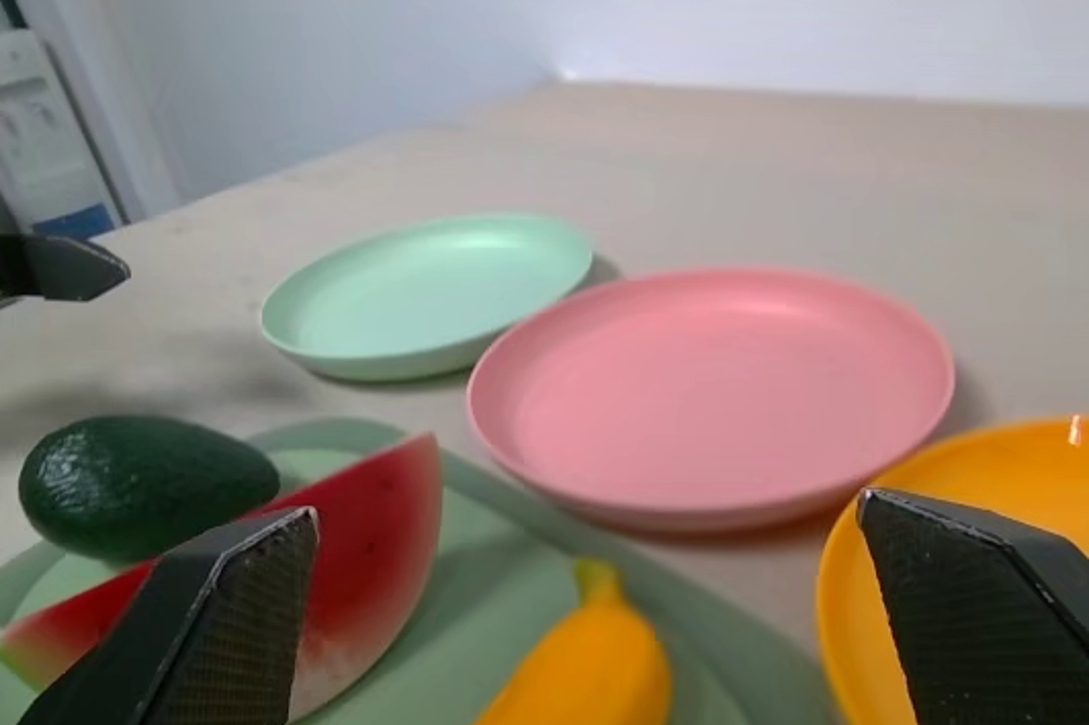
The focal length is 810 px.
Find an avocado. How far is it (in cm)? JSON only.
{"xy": [117, 488], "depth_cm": 27.0}
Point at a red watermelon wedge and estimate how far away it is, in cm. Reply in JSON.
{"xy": [381, 506], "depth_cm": 22.6}
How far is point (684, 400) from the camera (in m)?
0.327
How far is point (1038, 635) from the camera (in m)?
0.068
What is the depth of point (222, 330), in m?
0.493
